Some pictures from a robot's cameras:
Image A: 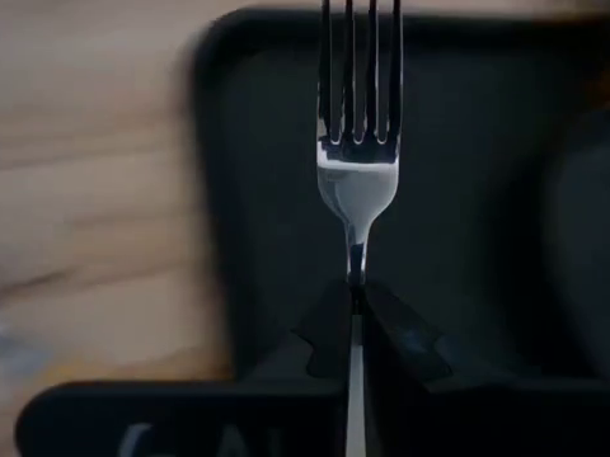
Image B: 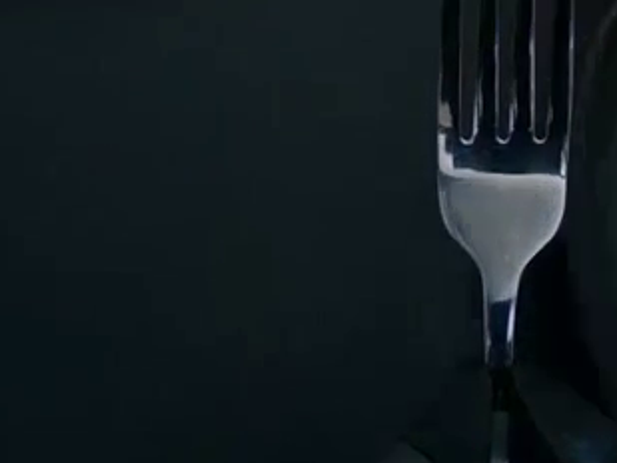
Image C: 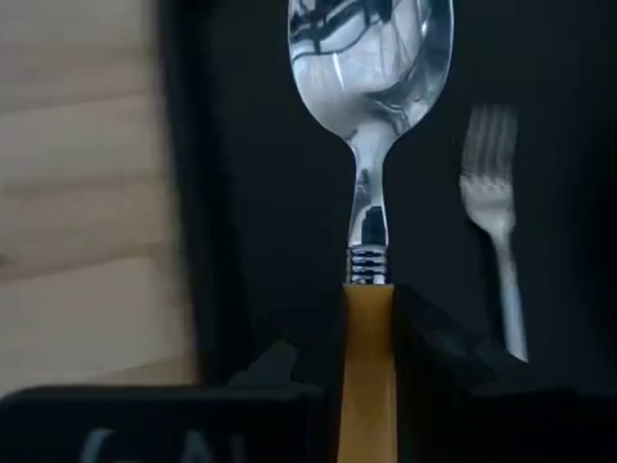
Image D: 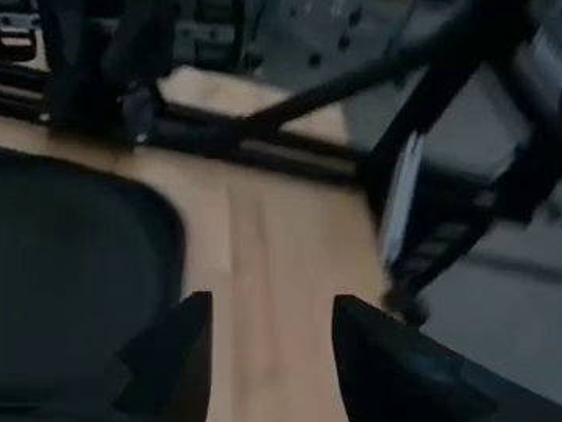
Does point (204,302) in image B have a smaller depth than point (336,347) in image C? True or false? false
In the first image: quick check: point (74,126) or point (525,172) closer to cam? point (74,126)
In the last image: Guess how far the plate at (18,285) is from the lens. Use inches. 16.3 in
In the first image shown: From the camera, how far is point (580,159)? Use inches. 12.1 in
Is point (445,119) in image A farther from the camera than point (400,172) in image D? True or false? false
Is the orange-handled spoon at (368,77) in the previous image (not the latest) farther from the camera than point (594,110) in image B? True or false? false
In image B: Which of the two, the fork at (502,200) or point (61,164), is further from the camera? point (61,164)
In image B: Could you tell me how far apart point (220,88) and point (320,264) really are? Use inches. 2.4 in
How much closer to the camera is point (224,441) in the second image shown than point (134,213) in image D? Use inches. 13.5 in
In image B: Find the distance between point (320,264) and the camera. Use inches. 7.1 in
